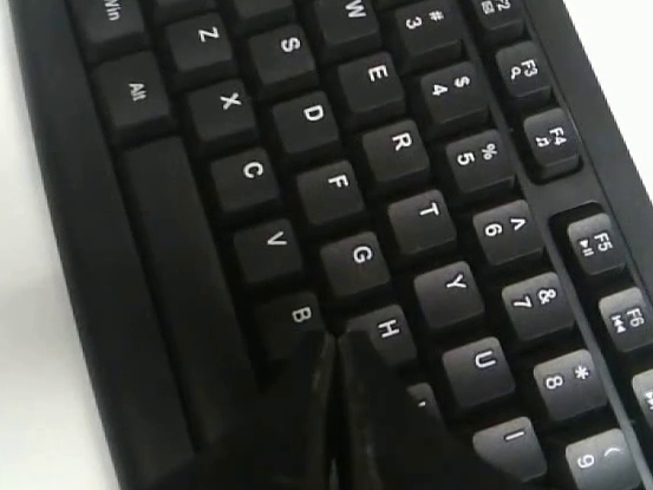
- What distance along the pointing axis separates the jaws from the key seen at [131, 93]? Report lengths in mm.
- around 50 mm
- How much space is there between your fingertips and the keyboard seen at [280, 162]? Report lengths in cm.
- around 6.1 cm
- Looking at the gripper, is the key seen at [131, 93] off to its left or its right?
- left
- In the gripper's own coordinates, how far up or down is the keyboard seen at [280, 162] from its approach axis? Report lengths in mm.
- 41 mm up
